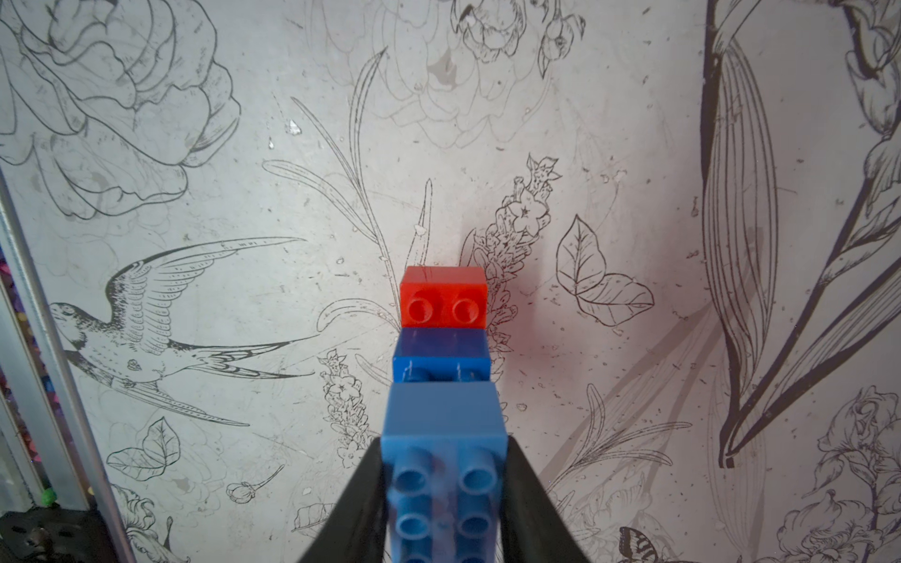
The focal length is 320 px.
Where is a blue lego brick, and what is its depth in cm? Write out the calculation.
Location: (436, 354)
Edges: (394, 355), (489, 353)
Apparent size = sqrt((489 - 394)**2 + (355 - 353)**2) = 95 px
Actual size ~ 3.1 cm
Depth = focal length * actual size / apparent size = 320 * 3.1 / 95 = 10.4 cm
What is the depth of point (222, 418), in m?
0.21
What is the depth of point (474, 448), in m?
0.08
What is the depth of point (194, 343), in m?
0.19
